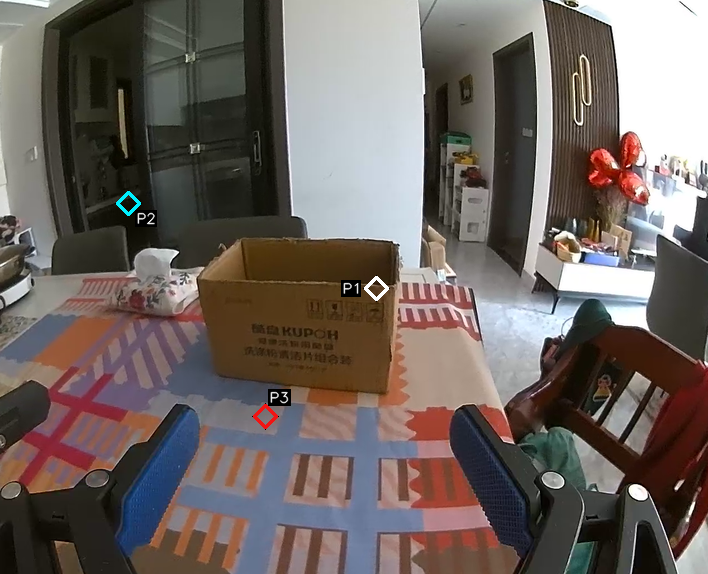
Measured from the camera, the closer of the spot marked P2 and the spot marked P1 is the spot marked P1.
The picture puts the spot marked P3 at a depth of 0.38 meters.
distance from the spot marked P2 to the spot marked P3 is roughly 2.73 meters
